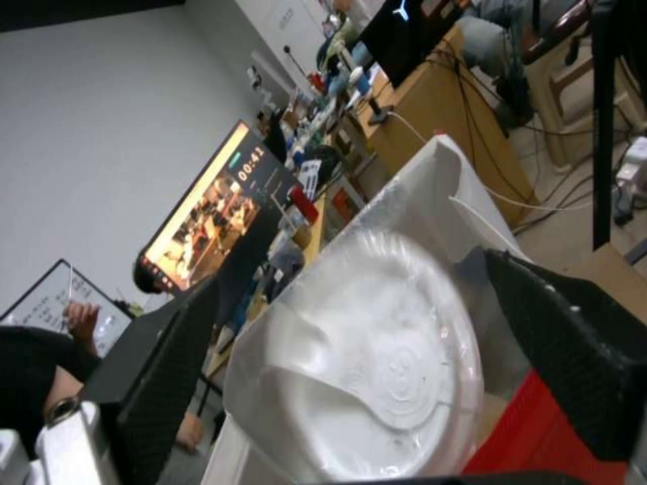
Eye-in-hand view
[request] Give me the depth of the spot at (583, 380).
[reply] The depth is 3.0 inches.
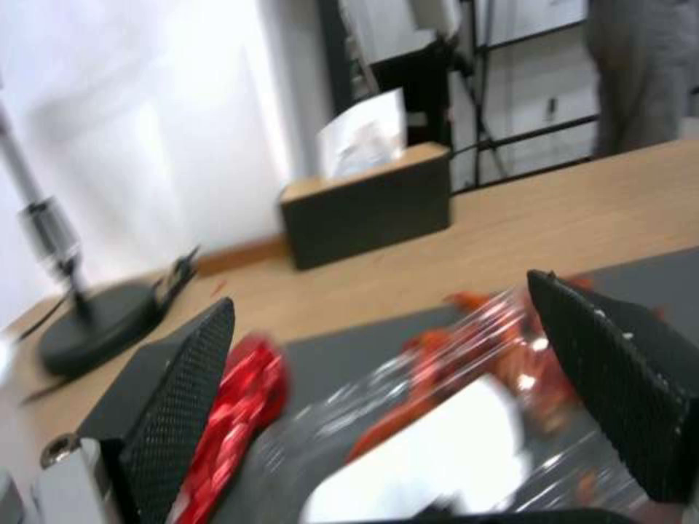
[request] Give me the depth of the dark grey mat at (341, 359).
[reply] The depth is 14.1 inches.
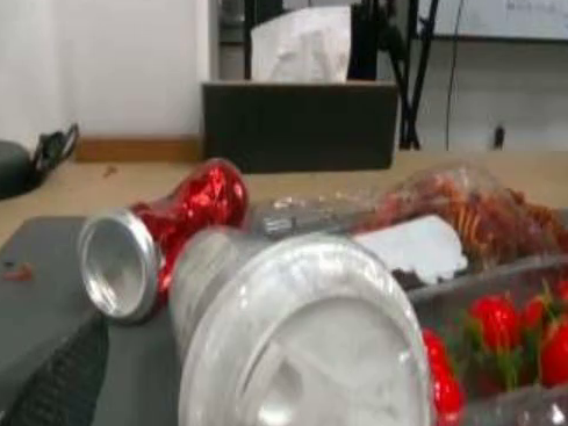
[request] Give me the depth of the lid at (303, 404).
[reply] The depth is 7.1 inches.
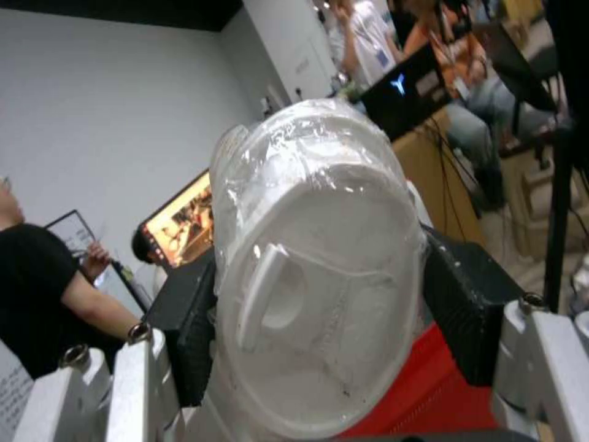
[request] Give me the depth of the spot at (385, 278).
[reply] The depth is 4.4 inches.
